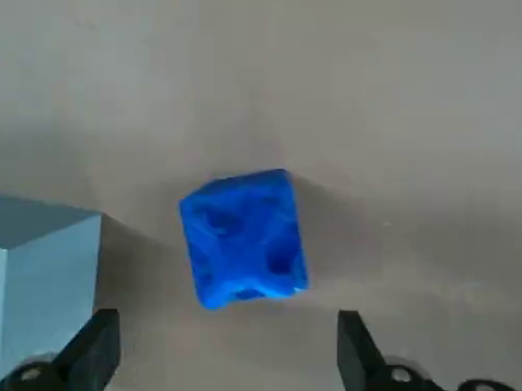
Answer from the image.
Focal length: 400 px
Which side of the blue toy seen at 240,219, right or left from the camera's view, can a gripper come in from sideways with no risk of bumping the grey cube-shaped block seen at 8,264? right
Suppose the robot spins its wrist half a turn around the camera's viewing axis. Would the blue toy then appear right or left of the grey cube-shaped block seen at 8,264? left
